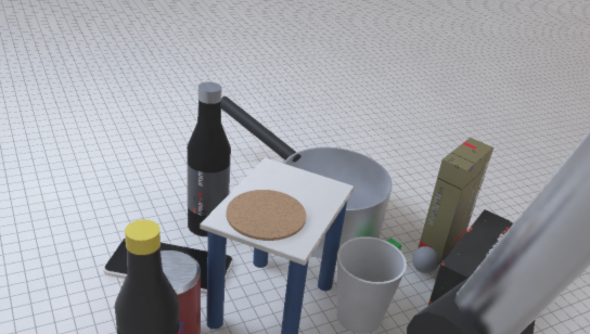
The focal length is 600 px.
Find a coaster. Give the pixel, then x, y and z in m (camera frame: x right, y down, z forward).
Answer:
(266, 215), at (-0.032, 0.055, 0.690)

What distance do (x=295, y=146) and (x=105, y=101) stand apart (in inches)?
15.18

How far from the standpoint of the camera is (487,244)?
81.2 cm

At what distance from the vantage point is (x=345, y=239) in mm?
871

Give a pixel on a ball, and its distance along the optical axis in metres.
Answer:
(425,259), 0.861 metres

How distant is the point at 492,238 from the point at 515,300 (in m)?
0.28

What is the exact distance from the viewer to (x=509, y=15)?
6.650ft

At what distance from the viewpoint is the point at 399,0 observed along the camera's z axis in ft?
6.62

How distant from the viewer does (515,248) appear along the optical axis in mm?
538

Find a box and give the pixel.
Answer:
(454, 196)

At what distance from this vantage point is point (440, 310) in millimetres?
623

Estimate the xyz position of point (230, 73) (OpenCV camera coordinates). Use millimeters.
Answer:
(-143, -211, 1399)

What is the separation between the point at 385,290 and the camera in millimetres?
721

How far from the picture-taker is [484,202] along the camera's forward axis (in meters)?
1.06

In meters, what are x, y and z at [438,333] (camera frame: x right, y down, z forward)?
(0.153, 0.177, 0.622)

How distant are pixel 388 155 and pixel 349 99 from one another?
237 millimetres
